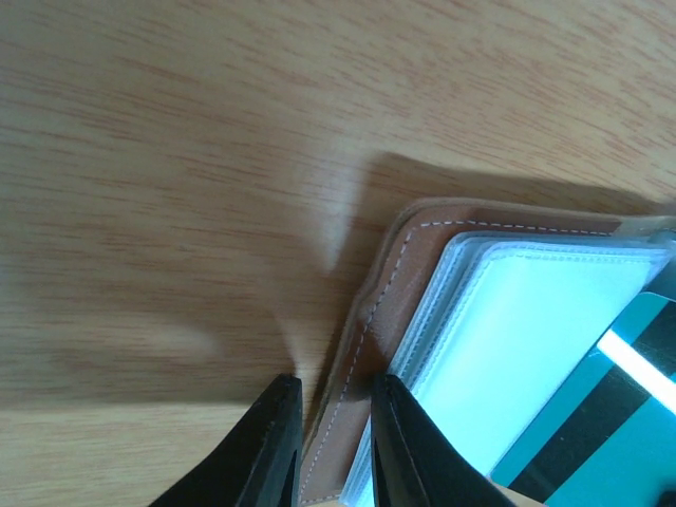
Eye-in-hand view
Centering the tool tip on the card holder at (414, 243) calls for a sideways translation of 15 millimeters to the right.
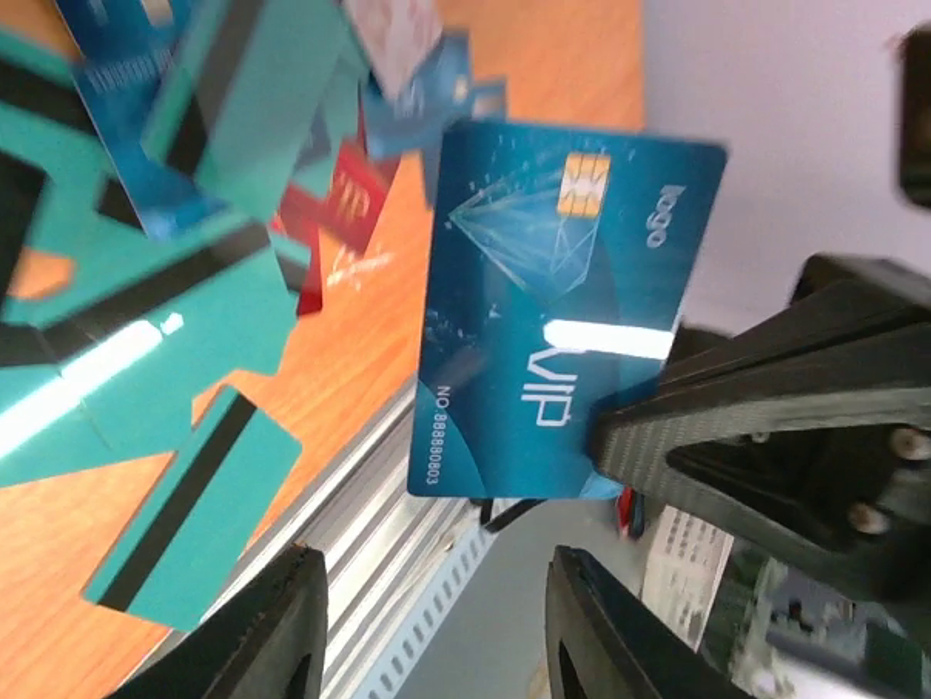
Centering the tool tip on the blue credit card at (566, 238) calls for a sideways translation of 25 millimeters to the right.
